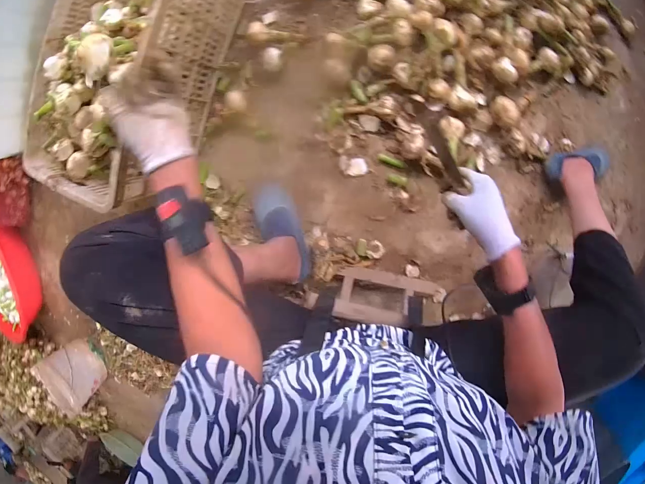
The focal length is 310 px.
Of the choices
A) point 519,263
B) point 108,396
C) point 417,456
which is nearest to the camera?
point 417,456

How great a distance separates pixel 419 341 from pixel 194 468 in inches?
13.66

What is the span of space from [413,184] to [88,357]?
1283 mm

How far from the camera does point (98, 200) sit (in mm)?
442

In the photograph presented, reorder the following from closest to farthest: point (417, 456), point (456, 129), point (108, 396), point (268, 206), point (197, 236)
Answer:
point (417, 456)
point (197, 236)
point (456, 129)
point (268, 206)
point (108, 396)

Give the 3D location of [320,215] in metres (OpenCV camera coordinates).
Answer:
(-0.005, -0.058, 0.681)

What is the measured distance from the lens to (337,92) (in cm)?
56.9

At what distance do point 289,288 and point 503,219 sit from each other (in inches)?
20.40

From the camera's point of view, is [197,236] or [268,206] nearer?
[197,236]

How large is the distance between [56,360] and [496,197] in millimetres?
1362

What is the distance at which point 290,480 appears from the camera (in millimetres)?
155

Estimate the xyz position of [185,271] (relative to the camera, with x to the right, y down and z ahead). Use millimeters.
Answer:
(-148, 32, 315)

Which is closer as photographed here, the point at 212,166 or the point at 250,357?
the point at 250,357

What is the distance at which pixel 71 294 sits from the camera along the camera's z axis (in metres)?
0.306

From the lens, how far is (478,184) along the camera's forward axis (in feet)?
1.163

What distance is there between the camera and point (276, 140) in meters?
0.646

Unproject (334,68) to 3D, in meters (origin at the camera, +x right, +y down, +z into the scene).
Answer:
(0.032, -0.339, 0.543)

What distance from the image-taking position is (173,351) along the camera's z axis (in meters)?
0.366

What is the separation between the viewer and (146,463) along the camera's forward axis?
0.451ft

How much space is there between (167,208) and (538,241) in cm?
76.6

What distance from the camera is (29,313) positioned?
955 millimetres

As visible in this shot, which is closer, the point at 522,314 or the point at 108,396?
the point at 522,314

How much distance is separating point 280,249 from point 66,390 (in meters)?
1.032
